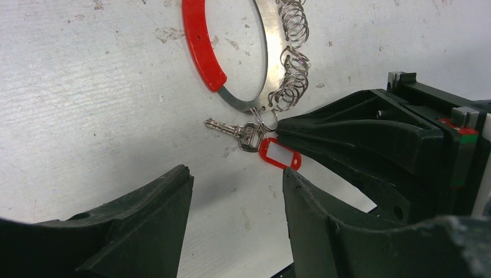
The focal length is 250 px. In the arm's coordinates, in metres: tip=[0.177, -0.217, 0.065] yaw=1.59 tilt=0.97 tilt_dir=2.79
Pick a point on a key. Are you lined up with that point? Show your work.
Key: pixel (235, 131)
Going straight down, the gripper lands at: (205, 162)
Offset right in the image ≈ 0.025 m
Offset up in the image ≈ 0.025 m
Image right, in the arm's axes = (cos(yaw), sin(yaw)) = (cos(1.59), sin(1.59)) = (-0.019, 1.000)
Image up, in the arm's axes = (-sin(yaw), cos(yaw)) = (-1.000, -0.019)
Move = offset right * image right + offset up * image up = 0.025 * (-0.019, 1.000) + 0.025 * (-1.000, -0.019) = (-0.025, 0.025) m
Target = tip + move = (0.177, -0.217) + (-0.025, 0.025) = (0.152, -0.192) m
Distance to move = sqrt((-0.025)^2 + 0.025^2) = 0.035 m
Lined up (within 0.02 m)? 0.035 >= 0.02, so no
